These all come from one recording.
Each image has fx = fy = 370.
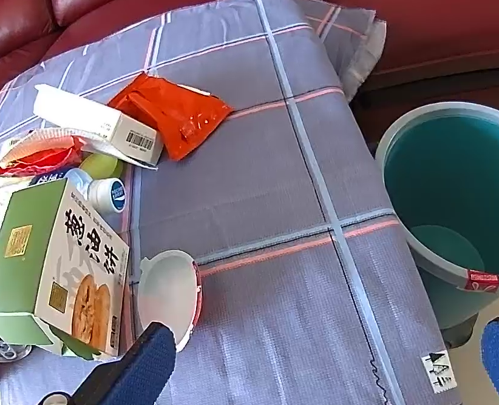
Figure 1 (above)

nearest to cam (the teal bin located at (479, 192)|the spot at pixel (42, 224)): the spot at pixel (42, 224)
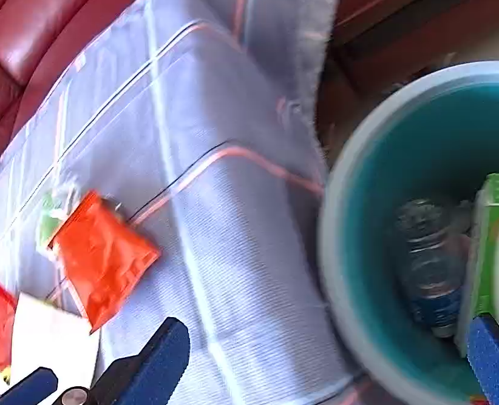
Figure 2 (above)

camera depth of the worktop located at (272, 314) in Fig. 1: 25 cm
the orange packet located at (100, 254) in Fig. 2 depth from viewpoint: 25 cm
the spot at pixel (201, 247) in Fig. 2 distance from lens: 22 cm
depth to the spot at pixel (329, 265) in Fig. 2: 22 cm
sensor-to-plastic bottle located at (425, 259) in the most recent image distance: 28 cm
